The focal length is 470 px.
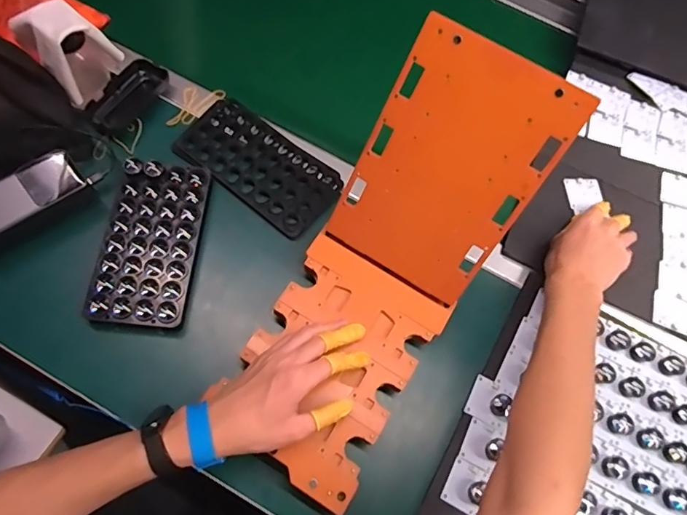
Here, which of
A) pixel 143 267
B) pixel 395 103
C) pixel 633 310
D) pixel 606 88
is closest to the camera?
pixel 395 103

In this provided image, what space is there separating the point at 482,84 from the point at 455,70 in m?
0.027

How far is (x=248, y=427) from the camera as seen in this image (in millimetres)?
403

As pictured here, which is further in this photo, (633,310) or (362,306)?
(633,310)

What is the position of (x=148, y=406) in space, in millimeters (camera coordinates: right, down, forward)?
(-199, 152, 470)

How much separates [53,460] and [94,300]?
156 millimetres

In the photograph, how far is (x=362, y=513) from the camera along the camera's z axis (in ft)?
1.496

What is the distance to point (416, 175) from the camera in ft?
1.525

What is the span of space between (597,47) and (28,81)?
0.756m

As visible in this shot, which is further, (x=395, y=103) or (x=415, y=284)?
(x=415, y=284)

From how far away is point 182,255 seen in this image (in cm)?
51.4

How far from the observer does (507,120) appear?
1.374 ft

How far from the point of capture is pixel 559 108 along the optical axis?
401 mm

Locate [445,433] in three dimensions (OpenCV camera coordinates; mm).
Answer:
(107, 186, 492)

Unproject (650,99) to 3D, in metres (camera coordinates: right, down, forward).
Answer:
(0.432, -0.223, 0.675)

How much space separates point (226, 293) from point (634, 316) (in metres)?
0.482

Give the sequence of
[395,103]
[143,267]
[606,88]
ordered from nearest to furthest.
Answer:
[395,103], [143,267], [606,88]

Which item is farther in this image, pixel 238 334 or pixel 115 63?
pixel 115 63

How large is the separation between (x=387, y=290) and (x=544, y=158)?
0.659ft

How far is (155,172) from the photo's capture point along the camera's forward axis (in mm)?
536

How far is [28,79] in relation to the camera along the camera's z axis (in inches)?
22.41

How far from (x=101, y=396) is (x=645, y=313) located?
0.621 meters

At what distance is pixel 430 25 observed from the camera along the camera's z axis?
40.7 cm
